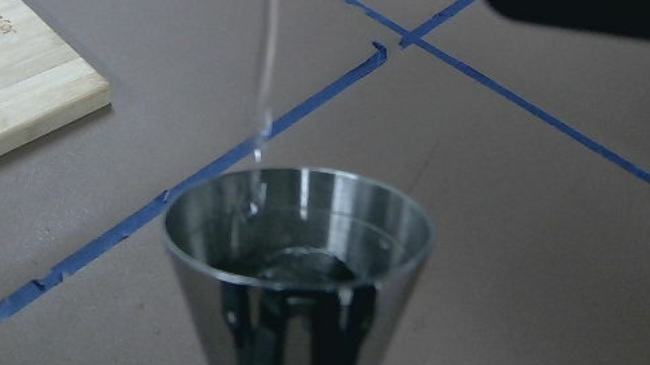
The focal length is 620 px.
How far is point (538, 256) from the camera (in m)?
0.363
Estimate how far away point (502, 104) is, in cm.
46.2
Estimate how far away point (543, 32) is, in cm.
54.1
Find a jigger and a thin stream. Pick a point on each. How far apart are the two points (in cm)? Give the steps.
Jigger: pixel (296, 305), depth ≈ 9.9 cm
Thin stream: pixel (272, 10), depth ≈ 51.4 cm
Difference in the image plane ≈ 10.4 cm
Depth difference = 51.4 - 9.9 = 41.5 cm
Straight-line distance = √(difference in the image plane² + depth difference²) = √(10.4² + 41.5²) = 42.8 cm
